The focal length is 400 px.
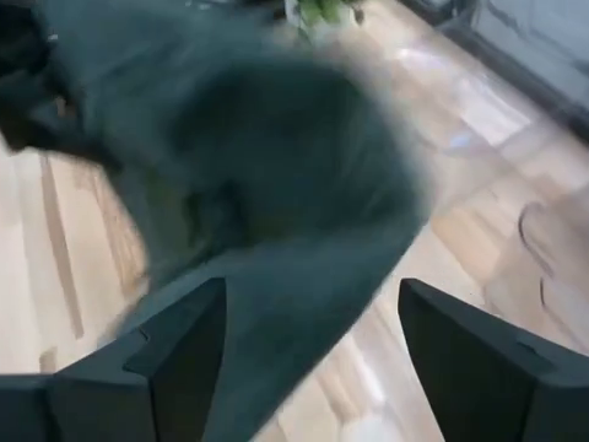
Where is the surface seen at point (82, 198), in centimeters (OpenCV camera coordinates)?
(-25.1, -2.7, 45.9)

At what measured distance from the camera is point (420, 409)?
325 mm

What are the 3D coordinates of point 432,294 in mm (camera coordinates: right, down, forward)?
(32, 17, 94)

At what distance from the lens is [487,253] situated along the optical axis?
0.402m

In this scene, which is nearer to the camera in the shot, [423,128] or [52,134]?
[52,134]

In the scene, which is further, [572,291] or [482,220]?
[482,220]

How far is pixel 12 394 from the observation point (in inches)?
1.33

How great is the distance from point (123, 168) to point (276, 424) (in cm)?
23.2

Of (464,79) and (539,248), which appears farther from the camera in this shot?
(464,79)

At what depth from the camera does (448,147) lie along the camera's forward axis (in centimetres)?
48.0

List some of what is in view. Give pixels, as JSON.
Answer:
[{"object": "hat", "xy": [250, 184]}]

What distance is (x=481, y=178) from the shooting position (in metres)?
0.454

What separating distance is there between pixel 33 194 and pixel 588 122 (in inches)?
26.06

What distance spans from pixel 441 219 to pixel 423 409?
19.1 cm

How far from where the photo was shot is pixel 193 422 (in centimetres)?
7.7

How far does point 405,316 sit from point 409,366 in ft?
0.889

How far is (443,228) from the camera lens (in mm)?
419

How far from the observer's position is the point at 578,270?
387mm
